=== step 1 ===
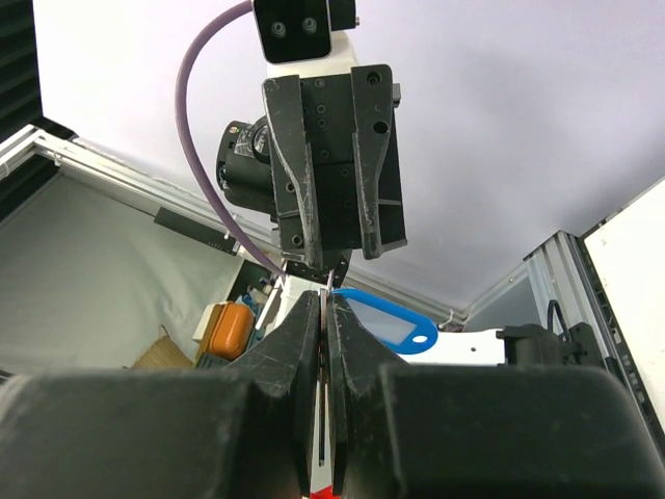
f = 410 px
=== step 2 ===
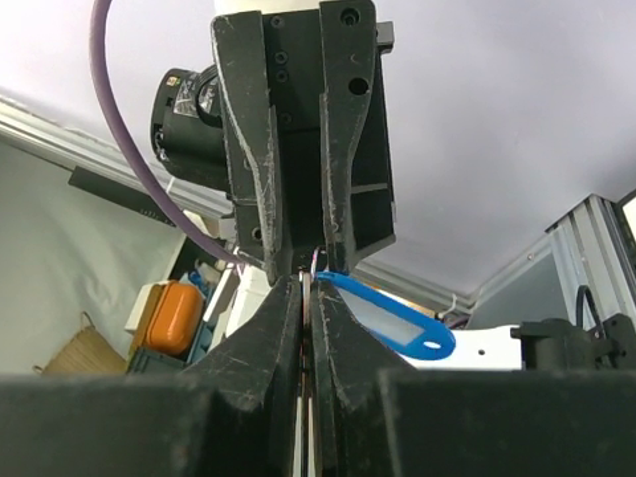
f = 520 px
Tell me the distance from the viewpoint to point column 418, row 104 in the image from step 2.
25.1 in.
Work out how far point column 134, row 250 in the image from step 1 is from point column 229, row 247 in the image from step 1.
92.1 in.
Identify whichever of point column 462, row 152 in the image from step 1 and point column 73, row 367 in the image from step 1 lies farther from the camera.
Point column 73, row 367 in the image from step 1.
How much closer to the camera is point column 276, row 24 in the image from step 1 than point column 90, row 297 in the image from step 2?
96.1 in.
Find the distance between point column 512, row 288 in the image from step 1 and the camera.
30.8 in.
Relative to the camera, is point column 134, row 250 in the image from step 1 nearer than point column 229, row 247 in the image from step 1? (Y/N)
N.
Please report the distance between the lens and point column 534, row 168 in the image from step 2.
27.1 in.
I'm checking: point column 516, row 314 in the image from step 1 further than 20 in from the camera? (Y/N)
Y.
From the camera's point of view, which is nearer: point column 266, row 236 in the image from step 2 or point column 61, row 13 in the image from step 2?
Point column 266, row 236 in the image from step 2.
